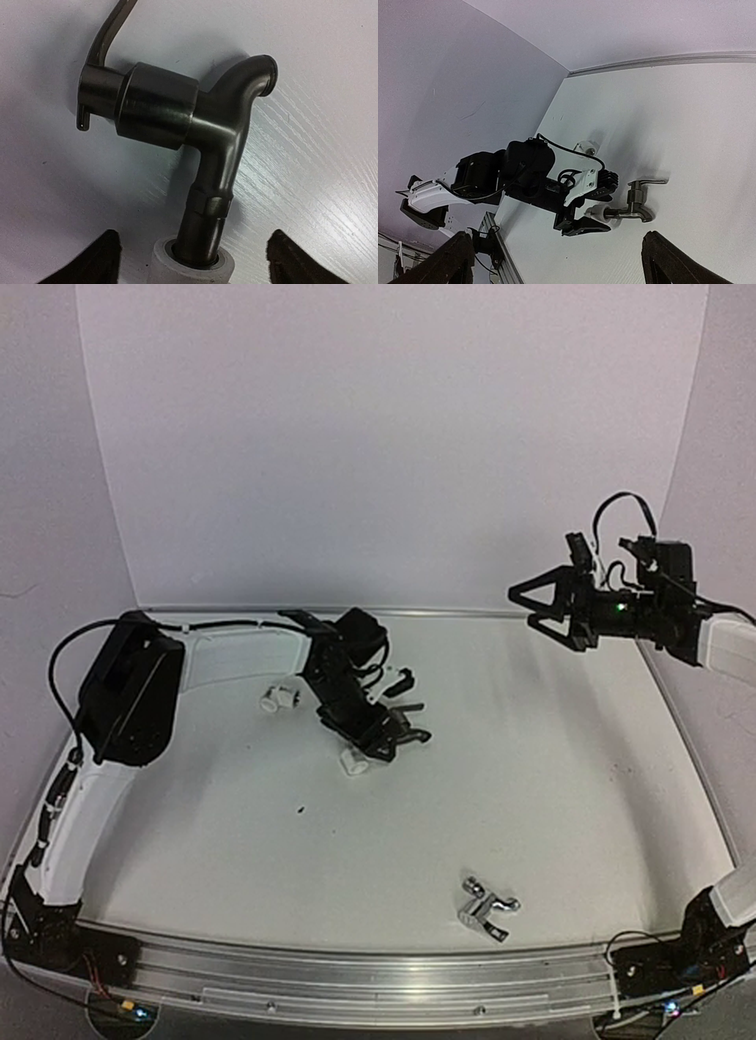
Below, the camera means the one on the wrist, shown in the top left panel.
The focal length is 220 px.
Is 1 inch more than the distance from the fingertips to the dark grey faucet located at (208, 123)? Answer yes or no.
No

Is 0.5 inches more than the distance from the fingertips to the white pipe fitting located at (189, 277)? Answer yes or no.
No

